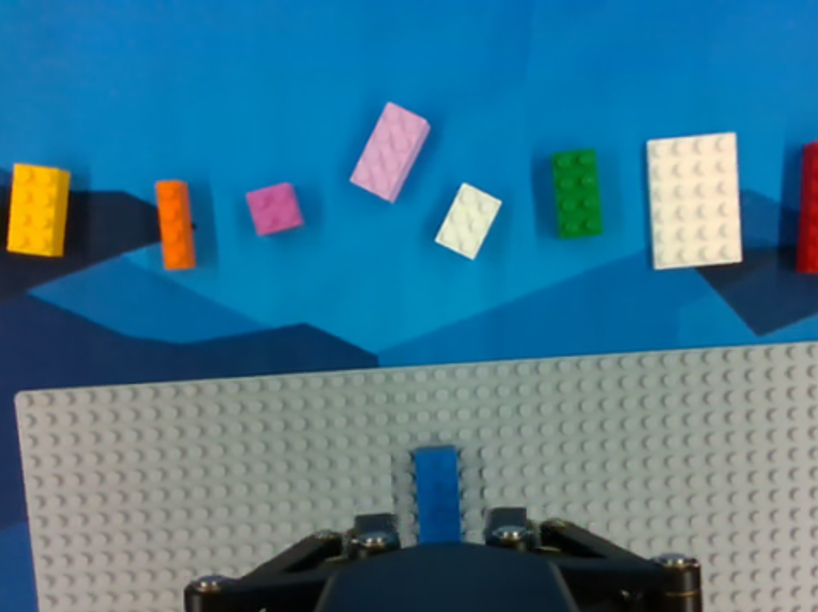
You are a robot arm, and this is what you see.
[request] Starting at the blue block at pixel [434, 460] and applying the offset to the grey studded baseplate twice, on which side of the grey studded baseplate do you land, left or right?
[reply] right
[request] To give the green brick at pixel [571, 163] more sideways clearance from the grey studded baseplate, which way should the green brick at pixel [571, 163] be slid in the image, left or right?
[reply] left
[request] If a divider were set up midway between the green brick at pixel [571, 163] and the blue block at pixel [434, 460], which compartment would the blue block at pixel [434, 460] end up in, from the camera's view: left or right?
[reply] left
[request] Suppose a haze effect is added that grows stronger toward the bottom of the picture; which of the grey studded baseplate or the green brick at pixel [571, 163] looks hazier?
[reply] the grey studded baseplate
